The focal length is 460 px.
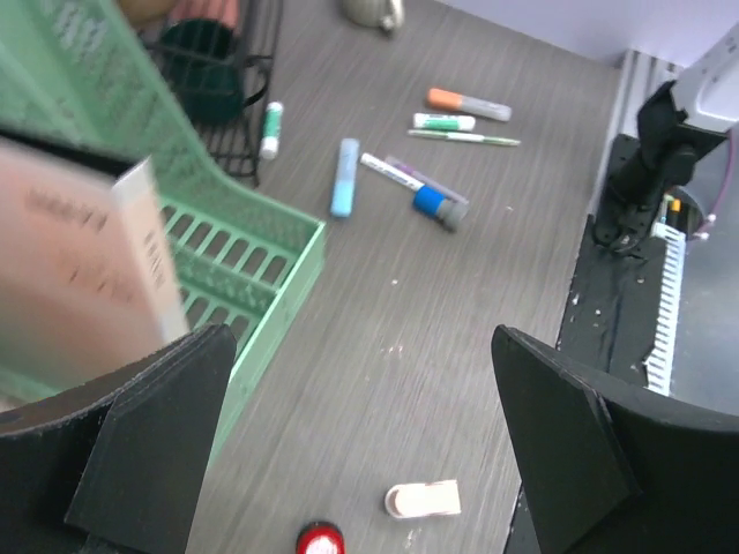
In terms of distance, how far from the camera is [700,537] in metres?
0.06

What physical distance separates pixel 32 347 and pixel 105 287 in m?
0.16

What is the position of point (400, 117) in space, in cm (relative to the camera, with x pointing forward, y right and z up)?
(62.1, 4.1, 22.3)

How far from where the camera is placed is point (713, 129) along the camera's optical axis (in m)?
0.46

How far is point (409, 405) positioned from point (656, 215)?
408mm

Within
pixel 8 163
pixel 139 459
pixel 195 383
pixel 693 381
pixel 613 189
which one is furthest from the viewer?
pixel 613 189

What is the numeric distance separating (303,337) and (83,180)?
1.024 ft

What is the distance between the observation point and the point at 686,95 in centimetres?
45.3

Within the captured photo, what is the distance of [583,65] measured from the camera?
0.71 metres

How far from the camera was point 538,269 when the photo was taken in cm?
53.6

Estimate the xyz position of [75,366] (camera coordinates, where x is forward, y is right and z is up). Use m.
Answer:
(0.335, -0.220, -0.065)

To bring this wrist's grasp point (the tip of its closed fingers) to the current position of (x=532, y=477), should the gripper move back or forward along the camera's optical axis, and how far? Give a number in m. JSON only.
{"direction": "back", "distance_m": 0.036}

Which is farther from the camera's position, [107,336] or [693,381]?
[693,381]

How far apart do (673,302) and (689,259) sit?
0.08 m

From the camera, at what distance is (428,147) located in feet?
1.98

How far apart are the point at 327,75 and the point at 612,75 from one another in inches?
17.83

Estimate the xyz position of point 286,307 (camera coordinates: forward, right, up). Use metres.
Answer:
(0.431, -0.079, -0.027)

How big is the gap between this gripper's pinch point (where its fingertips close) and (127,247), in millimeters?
122

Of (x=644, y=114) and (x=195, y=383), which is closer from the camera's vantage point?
(x=195, y=383)

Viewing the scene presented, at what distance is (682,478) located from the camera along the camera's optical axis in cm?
6.0

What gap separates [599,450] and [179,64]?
1.859ft

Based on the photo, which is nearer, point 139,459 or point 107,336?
point 139,459

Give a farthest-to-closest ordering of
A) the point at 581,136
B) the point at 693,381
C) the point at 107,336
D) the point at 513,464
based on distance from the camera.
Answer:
the point at 581,136 → the point at 693,381 → the point at 513,464 → the point at 107,336

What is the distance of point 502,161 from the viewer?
606 millimetres

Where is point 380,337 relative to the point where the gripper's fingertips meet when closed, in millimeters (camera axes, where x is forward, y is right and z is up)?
(329, 14, -43)

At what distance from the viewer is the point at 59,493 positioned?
0.07 metres

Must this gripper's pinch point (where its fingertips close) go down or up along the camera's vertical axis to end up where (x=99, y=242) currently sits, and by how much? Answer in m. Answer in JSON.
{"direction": "up", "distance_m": 0.035}
